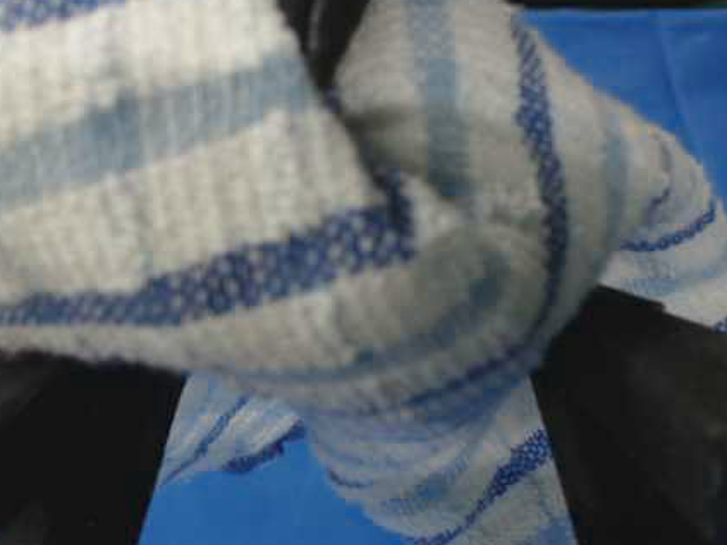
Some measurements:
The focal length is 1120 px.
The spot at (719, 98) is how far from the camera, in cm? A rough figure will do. Somewhere near 54 centimeters.
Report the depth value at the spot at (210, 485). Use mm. The spot at (210, 485) sits about 395 millimeters away.
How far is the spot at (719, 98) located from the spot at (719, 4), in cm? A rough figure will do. Estimated: 8 centimeters.
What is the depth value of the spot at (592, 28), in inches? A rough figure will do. Estimated at 23 inches.
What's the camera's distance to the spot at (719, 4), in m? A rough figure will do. Close to 0.59 meters.
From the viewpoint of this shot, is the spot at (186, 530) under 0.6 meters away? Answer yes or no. yes
